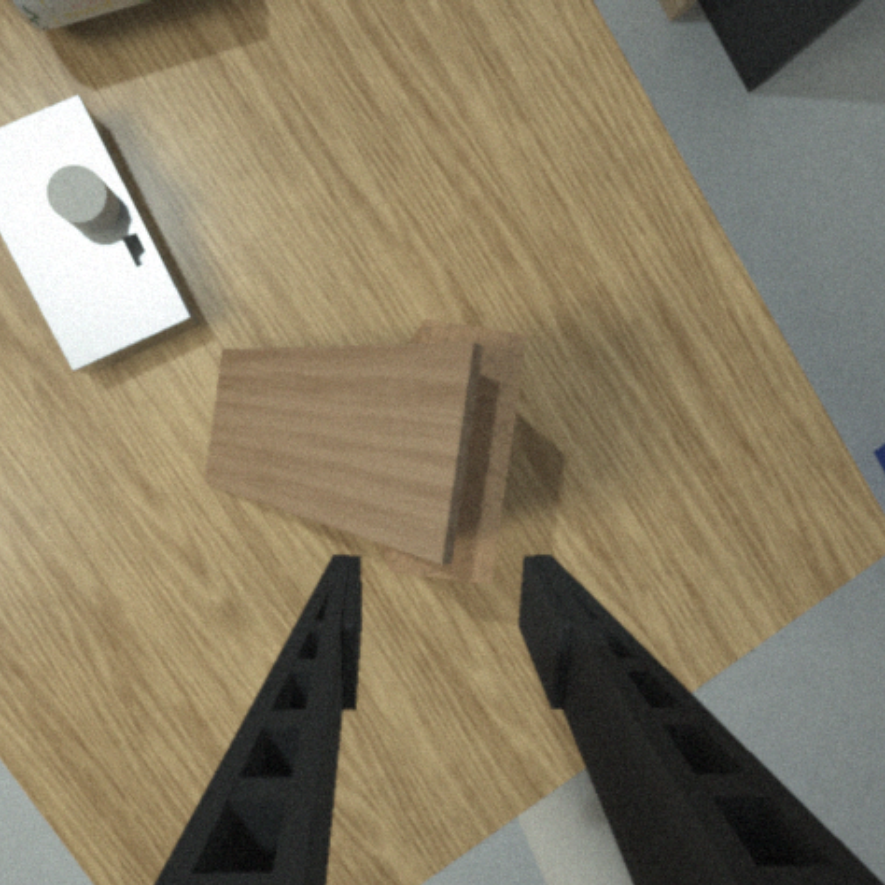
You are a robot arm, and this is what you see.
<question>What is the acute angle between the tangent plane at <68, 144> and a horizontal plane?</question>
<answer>0 deg</answer>
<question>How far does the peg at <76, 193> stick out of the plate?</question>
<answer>17 mm</answer>
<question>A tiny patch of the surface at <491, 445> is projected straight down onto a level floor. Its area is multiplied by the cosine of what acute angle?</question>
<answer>0 deg</answer>
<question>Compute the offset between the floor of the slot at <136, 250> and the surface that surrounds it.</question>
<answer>13 mm</answer>
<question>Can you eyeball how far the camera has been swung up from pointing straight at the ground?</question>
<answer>10 deg</answer>
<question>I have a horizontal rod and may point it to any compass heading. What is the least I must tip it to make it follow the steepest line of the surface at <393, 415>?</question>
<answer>49 deg</answer>
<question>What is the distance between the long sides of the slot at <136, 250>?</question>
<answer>10 mm</answer>
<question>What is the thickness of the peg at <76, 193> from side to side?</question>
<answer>31 mm</answer>
